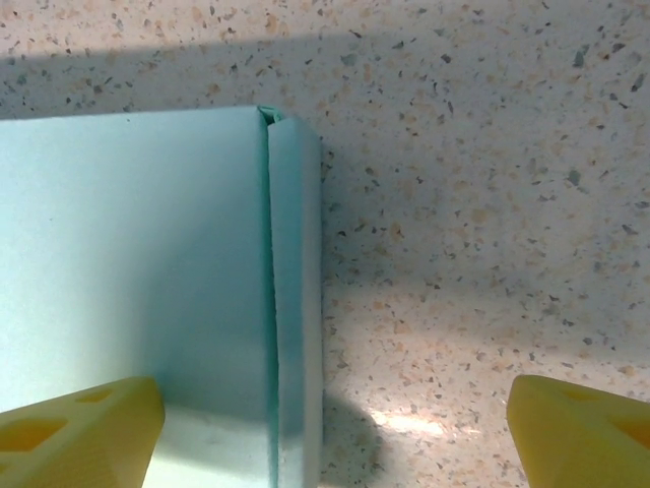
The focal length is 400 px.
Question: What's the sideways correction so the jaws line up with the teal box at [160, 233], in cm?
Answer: left 3.9 cm

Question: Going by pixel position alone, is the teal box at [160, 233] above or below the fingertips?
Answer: above

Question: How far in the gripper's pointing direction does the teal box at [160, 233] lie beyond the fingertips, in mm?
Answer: 13 mm

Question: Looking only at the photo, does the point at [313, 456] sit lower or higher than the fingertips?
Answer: lower

